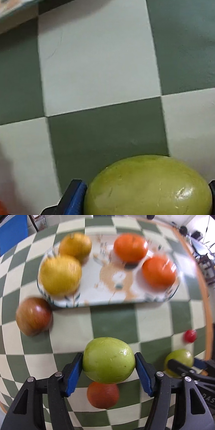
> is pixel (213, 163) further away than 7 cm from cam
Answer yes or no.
Yes
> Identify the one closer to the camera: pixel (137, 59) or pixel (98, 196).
Pixel (98, 196)
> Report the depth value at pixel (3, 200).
17.3 cm
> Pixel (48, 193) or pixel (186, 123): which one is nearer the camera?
Pixel (186, 123)
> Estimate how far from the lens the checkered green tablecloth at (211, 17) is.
11.0 cm
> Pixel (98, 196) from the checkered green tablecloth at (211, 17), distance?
9.8 cm
